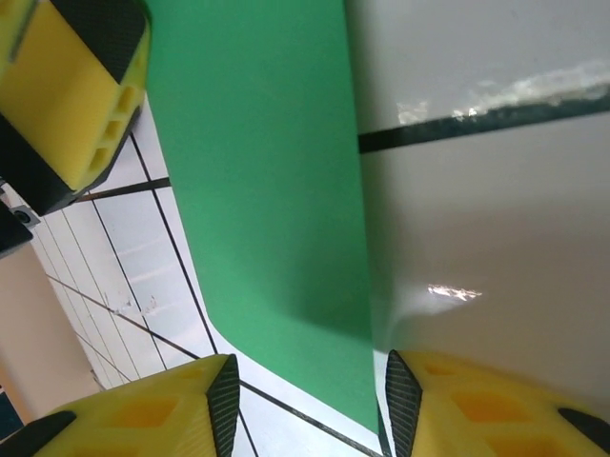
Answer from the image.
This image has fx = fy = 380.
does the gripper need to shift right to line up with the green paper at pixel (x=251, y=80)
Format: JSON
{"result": false}
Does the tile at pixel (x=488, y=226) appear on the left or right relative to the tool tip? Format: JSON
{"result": "right"}
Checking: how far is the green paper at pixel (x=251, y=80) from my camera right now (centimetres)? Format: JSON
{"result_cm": 10}
